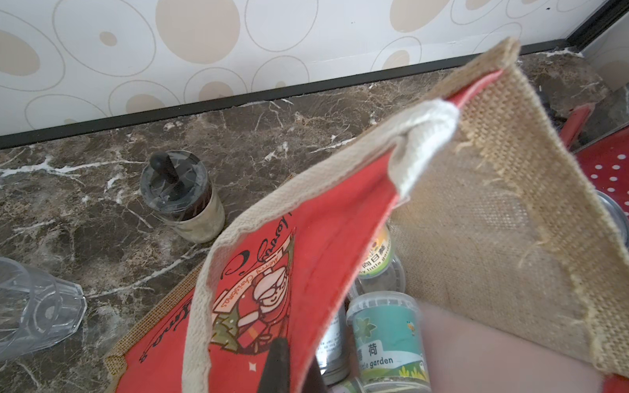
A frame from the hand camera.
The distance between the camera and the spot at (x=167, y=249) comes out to 0.317m.
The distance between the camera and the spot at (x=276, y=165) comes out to 0.386m.
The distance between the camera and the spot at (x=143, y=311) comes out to 0.288m.
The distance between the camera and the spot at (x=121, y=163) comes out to 0.347m.
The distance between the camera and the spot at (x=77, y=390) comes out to 0.252m.
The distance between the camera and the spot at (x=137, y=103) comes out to 0.392m.
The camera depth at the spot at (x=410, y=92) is 0.479m.
